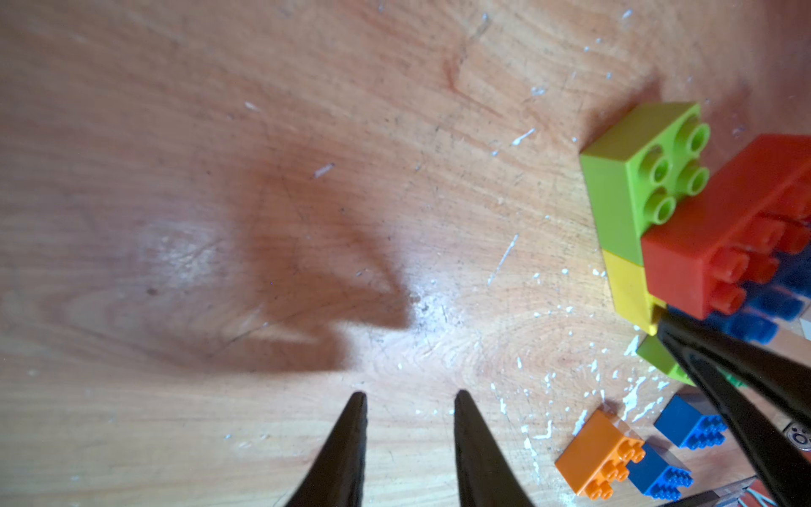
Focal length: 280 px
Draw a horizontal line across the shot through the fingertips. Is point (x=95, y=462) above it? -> no
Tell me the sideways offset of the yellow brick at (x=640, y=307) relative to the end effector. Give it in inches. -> right 4.4 inches
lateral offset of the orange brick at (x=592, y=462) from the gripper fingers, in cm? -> right 11.7 centimeters
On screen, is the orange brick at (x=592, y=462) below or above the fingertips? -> below
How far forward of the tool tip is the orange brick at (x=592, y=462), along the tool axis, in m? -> 0.040 meters
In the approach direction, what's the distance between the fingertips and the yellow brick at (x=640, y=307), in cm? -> 4.8 centimeters
